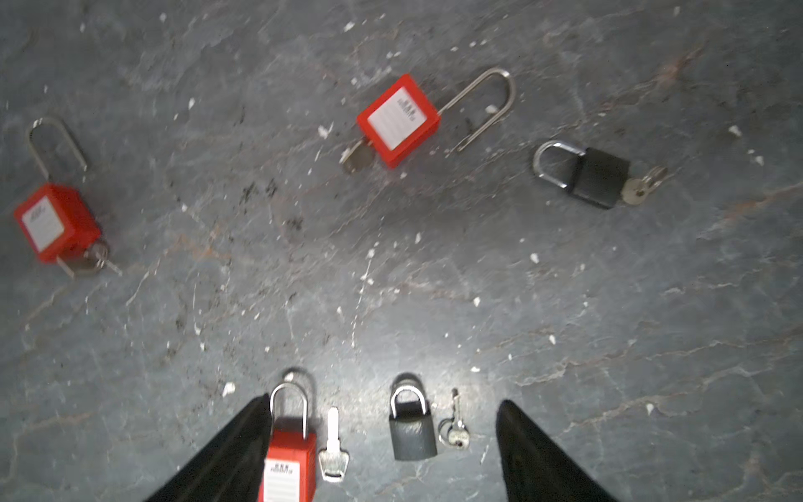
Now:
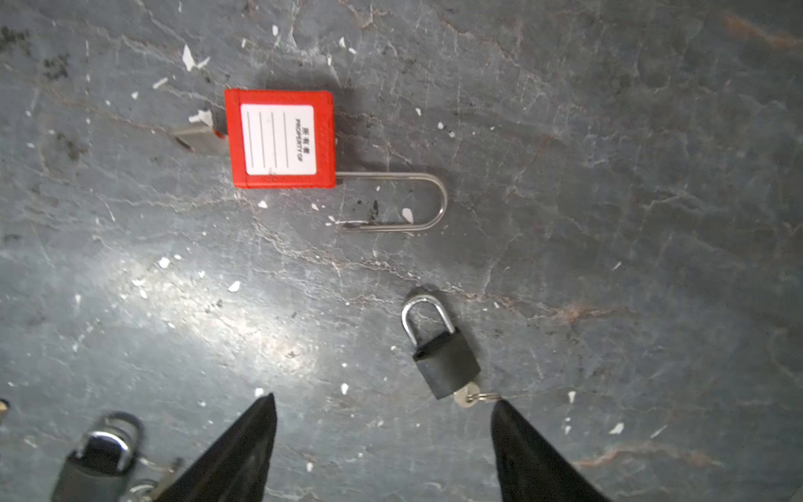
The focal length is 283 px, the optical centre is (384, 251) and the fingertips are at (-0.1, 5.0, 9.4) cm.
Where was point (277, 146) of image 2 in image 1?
[397, 123]
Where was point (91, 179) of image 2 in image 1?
[312, 233]
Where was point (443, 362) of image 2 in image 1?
[593, 179]
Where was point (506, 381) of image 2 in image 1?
[661, 161]
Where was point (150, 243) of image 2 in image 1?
[358, 247]
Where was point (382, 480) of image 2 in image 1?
[621, 315]
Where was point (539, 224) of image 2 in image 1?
[587, 38]
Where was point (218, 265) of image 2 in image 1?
[400, 231]
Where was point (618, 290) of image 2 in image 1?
[695, 24]
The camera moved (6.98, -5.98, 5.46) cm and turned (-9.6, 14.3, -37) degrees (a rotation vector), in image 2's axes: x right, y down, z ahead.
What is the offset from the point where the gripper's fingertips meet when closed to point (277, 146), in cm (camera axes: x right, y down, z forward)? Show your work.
In image 1: (397, 123)
Lens distortion: small
Corrected for the turn = (397, 123) rotated by (9.6, -14.3, 37) degrees = (425, 81)
Disparity in x = 425 - 277 = 148 px
Pixels from centre = 425 - 384 = 41 px
Depth = (focal length × move right - pixels from centre × move ahead) / disparity = (283 × 6.98 - 41 × 5.46) / 148 = (1975.34 - 223.86) / 148 = 1751.48 / 148 = 11.8 cm
Right of the camera ≈ -4.5 cm
Down from the camera ≈ -4.1 cm
Offset = (right, down, depth) - fingertips = (-4.5, -4.1, 11.8) - (-0.1, 5.0, 9.4) = (-4.4, -9.1, 2.4) cm
Would the fingertips close on that exact spot? no
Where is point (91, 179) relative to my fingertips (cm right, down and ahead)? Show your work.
In image 1: (312, 233)
Lens distortion: small
Corrected for the turn = (312, 233) rotated by (9.6, -14.3, 37) degrees = (277, 114)
Disparity in x = 277 - 91 = 186 px
Pixels from centre = 277 - 384 = -107 px
Depth = (focal length × move right - pixels from centre × move ahead) / disparity = (283 × 6.98 - (-107) × 5.46) / 186 = (1975.34 - (-584.22)) / 186 = 2559.56 / 186 = 13.8 cm
Right of the camera ≈ -14.3 cm
Down from the camera ≈ -3.3 cm
Offset = (right, down, depth) - fingertips = (-14.3, -3.3, 13.8) - (-0.1, 5.0, 9.4) = (-14.2, -8.3, 4.4) cm
Would the fingertips close on that exact spot? no
